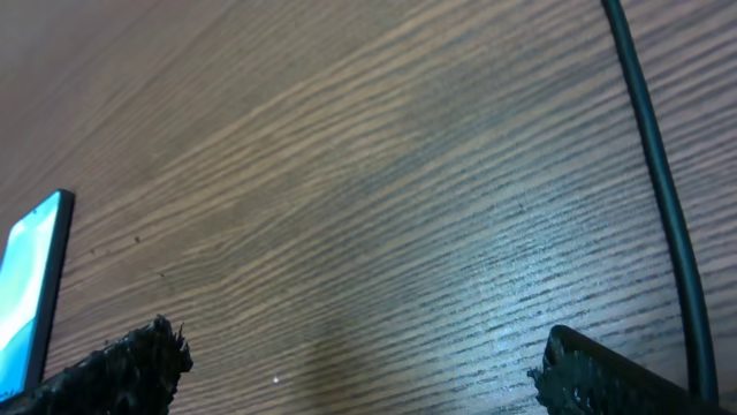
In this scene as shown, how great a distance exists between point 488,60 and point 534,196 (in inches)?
2.39

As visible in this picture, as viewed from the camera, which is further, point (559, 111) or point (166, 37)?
point (166, 37)

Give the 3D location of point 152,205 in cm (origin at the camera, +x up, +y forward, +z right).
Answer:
(0.0, 22.5, -12.9)

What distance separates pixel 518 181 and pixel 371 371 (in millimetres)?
80

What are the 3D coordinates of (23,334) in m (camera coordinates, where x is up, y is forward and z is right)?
(-0.079, 0.228, -0.210)

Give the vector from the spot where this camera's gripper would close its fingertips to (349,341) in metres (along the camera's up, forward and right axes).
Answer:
(-0.013, 0.037, -0.005)

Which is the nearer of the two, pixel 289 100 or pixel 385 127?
pixel 385 127

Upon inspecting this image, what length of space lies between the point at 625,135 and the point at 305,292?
0.122 metres

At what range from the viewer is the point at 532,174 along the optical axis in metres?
0.122

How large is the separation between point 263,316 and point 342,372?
4.5 centimetres

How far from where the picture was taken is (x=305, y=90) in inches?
7.63

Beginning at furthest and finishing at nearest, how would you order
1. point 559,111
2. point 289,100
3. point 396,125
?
point 289,100 > point 396,125 > point 559,111

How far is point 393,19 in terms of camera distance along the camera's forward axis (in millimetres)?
181

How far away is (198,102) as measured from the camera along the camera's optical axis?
0.243 meters

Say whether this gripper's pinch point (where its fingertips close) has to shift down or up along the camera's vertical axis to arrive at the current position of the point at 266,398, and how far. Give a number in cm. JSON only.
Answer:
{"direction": "down", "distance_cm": 3.8}

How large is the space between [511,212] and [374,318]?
5.8 cm

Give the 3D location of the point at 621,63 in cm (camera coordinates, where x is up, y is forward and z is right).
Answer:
(4.6, 12.0, 8.3)

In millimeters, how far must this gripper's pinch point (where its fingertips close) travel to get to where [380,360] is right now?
34

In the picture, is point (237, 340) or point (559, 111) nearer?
point (559, 111)

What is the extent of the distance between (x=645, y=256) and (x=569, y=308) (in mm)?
24

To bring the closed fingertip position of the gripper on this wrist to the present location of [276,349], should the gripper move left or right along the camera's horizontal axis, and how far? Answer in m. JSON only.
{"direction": "left", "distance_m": 0.034}

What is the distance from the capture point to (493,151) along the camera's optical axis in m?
0.131

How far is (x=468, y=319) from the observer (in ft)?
0.379

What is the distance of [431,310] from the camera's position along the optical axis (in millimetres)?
122

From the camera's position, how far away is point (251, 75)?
0.734 ft

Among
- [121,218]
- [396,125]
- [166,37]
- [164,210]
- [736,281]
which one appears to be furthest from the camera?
[166,37]

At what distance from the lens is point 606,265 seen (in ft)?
0.337
